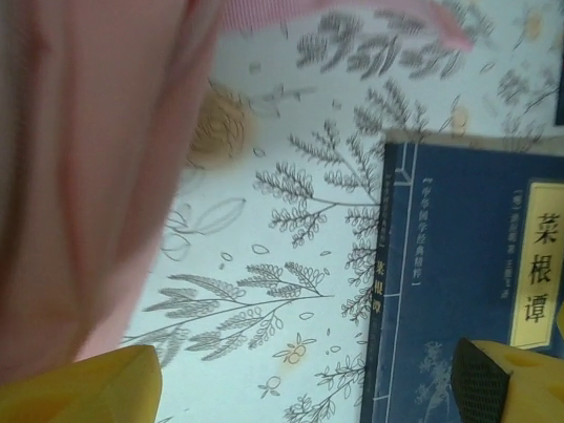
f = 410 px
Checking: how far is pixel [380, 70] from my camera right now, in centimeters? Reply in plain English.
From the viewpoint of this photo, pixel [380, 70] is 16.8 centimeters away.
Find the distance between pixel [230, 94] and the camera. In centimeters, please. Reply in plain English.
Relative to the camera, pixel [230, 94] sits at a depth of 14.4 centimeters.
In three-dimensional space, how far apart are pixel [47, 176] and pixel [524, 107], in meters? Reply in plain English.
The segment joining pixel [47, 176] and pixel [524, 107] has a length of 0.219 meters.
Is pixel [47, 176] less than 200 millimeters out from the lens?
Yes.
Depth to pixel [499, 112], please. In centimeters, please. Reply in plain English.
Pixel [499, 112] has a depth from the camera of 20.0 centimeters.
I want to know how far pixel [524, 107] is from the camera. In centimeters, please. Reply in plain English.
Along the camera's viewing axis, pixel [524, 107] is 20.8 centimeters out.
